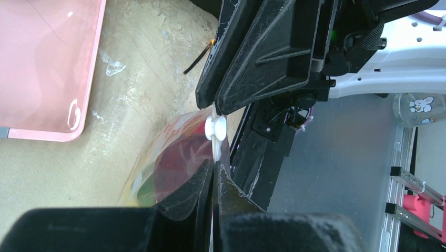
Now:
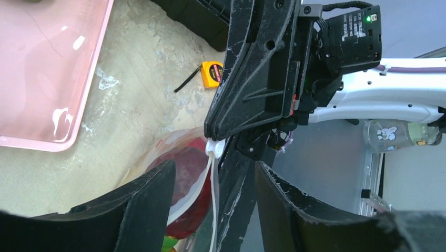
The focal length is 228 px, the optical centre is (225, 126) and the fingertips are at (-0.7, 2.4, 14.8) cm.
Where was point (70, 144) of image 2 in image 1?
[79, 133]
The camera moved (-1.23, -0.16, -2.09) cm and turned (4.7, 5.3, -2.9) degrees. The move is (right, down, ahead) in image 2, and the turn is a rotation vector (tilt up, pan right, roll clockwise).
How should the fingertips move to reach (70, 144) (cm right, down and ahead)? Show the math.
Match in image 1: (79, 133)
Lens distortion: small
Without the rotation = (79, 133) rotated by (-4.7, -5.3, 2.9) degrees = (46, 144)
Parallax in x = 46 - 70 = -24 px
Pixels from centre = 46 - 225 = -179 px
Depth = (focal length × move right - pixels from centre × move ahead) / parallax = (228 × (-1.23) - (-179) × (-2.09)) / (-24) = (-280.44 - 374.11) / (-24) = -654.55 / (-24) = 27.3 cm
Right of the camera ≈ -18.9 cm
Down from the camera ≈ 2.1 cm
Offset = (right, down, depth) - fingertips = (-18.9, 2.1, 27.3) - (-0.7, 2.4, 14.8) = (-18.2, -0.3, 12.5) cm
Between the fingers? no
